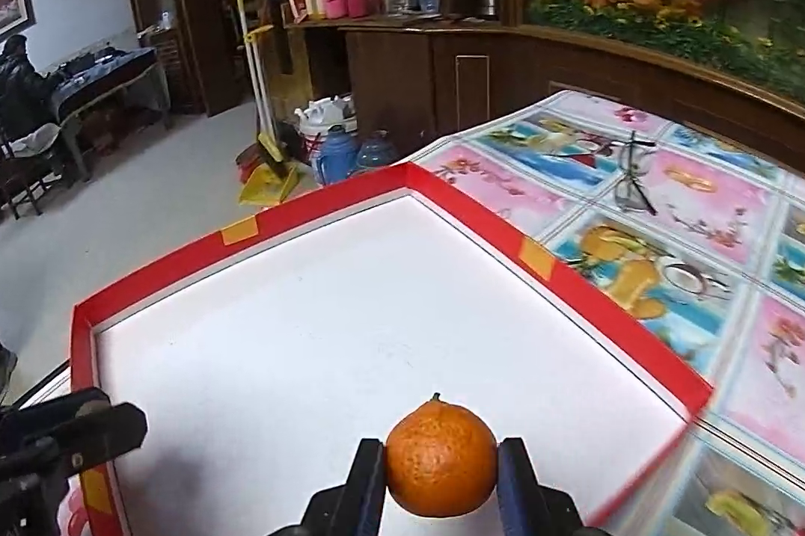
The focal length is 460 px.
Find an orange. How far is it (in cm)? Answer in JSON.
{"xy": [441, 453], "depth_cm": 10.9}
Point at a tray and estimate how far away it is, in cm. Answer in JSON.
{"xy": [283, 339], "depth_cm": 23.5}
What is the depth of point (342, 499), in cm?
8.8
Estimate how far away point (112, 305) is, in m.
0.24
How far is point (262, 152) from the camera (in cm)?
189.5
